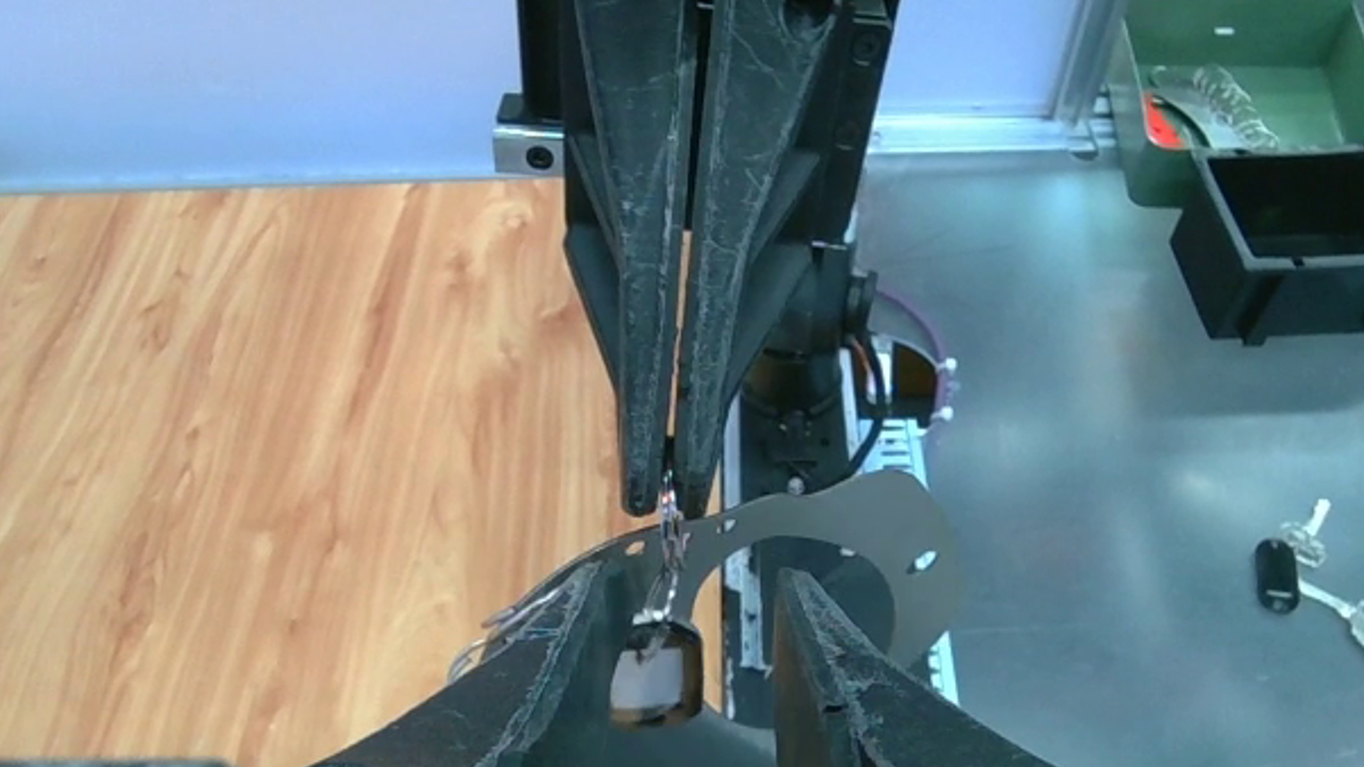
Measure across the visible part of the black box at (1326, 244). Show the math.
True span: about 13.2 cm
Endpoints: (1324, 151), (1329, 333)
Apparent span = sqrt((1329 - 1324)^2 + (333 - 151)^2) = 182 px
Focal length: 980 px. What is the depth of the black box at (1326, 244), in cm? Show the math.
Distance = focal length * true span / apparent span = 980 * 13.2 / 182 = 71.1 cm
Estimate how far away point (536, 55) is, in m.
0.192
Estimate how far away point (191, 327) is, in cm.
73.7
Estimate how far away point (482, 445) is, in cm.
66.5
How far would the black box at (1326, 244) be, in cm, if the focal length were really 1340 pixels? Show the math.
Distance = focal length * true span / apparent span = 1340 * 13.2 / 182 = 97.2 cm
